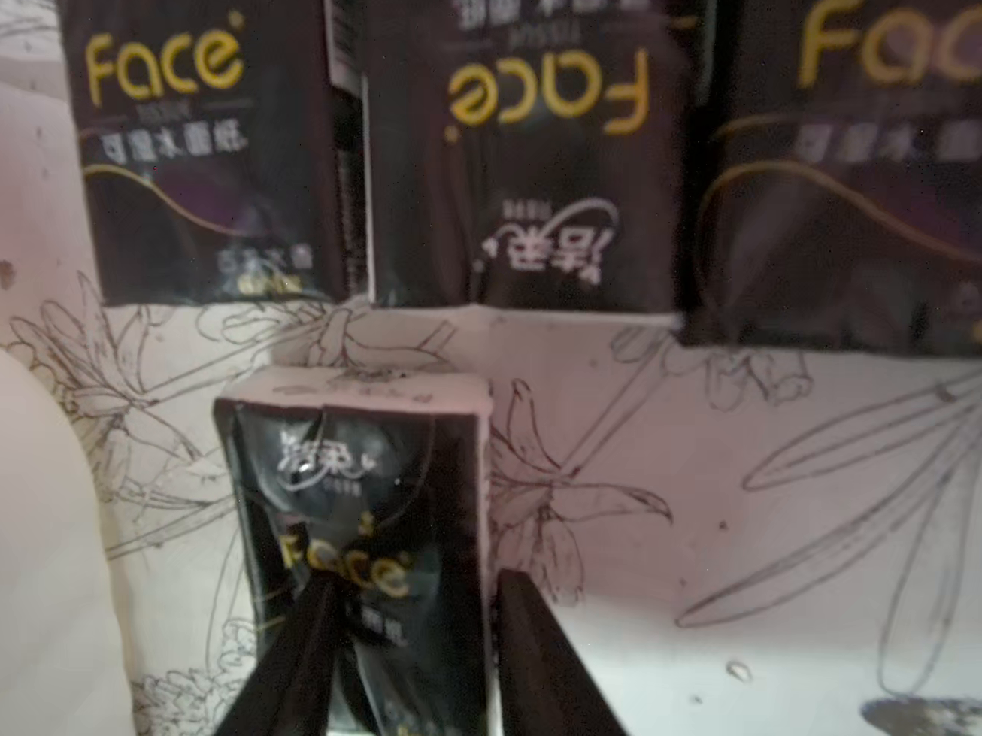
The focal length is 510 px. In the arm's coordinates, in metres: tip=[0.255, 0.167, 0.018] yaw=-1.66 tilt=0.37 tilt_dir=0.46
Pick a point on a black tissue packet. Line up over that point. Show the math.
Black tissue packet: at (356, 482)
Going straight down, the gripper lands at: (421, 604)
Gap right in the image ~ -0.008 m
Gap up in the image ~ 0.027 m
Image right, in the arm's axes = (cos(yaw), sin(yaw)) = (cos(-1.66), sin(-1.66)) = (-0.089, -0.996)
Image up, in the arm's axes = (-sin(yaw), cos(yaw)) = (0.996, -0.089)
Move = gap right * image right + gap up * image up = -0.008 * (-0.089, -0.996) + 0.027 * (0.996, -0.089) = (0.028, 0.006) m
Goal = tip + move = (0.255, 0.167) + (0.028, 0.006) = (0.283, 0.173) m
Distance to move = sqrt(0.028**2 + 0.006**2) = 0.029 m
Already lined up (within 0.02 m)? 0.029 >= 0.02, so no
